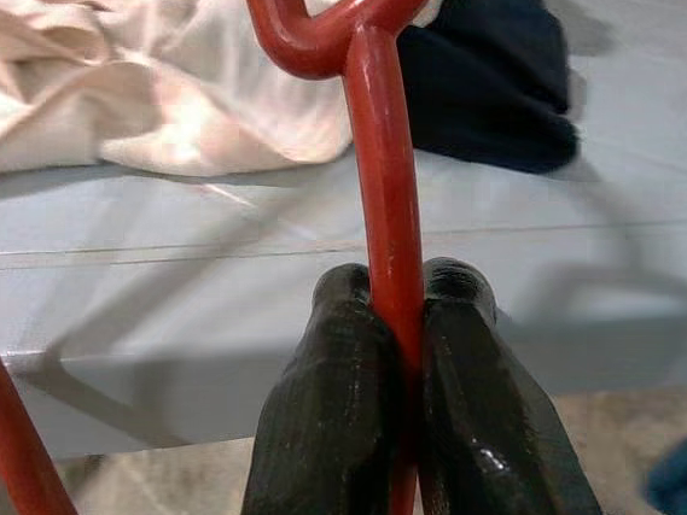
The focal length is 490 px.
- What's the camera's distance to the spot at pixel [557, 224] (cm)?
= 15
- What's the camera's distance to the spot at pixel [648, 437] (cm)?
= 97
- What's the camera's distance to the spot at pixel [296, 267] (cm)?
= 14
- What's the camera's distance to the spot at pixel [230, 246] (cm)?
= 15
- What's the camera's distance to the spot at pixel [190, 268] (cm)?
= 14
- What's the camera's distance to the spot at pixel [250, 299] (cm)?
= 13
